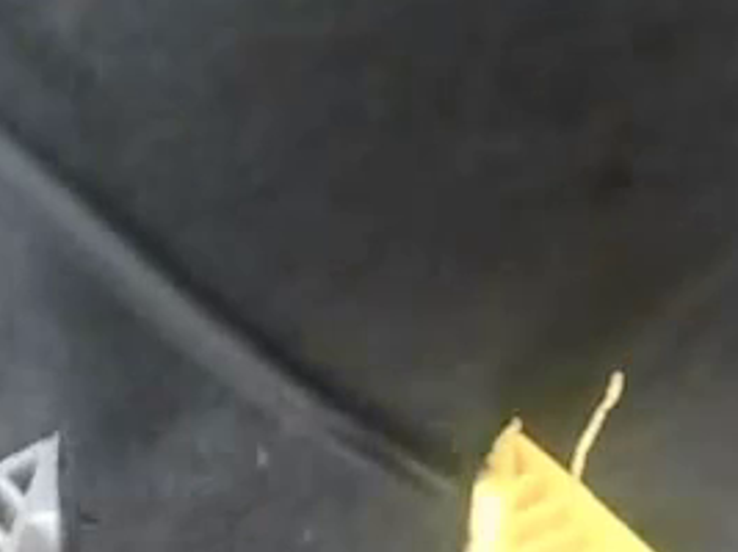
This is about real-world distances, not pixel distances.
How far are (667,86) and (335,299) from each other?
0.107 feet

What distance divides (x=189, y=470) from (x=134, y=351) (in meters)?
0.016

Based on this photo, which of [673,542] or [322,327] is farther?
[673,542]

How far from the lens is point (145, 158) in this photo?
102mm

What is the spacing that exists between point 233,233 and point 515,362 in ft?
0.100

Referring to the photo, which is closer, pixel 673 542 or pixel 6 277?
pixel 6 277

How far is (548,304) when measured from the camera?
0.382 feet

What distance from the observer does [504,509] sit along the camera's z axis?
0.116 meters

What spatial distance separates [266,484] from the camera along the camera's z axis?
12.5cm

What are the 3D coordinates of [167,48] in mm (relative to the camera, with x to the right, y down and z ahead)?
(-16, -18, 97)

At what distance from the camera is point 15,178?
101 millimetres

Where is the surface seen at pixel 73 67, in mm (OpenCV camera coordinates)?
(-23, -16, 97)

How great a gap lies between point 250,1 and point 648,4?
3.1 centimetres

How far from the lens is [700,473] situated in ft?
0.430

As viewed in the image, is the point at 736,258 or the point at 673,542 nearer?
the point at 736,258

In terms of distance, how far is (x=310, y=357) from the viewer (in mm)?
116

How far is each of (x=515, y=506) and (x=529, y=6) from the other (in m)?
0.044

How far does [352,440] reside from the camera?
0.123 meters

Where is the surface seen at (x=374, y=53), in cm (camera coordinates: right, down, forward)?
(0.0, -1.7, 10.0)

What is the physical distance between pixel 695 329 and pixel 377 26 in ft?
0.142

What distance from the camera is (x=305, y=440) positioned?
12.2cm
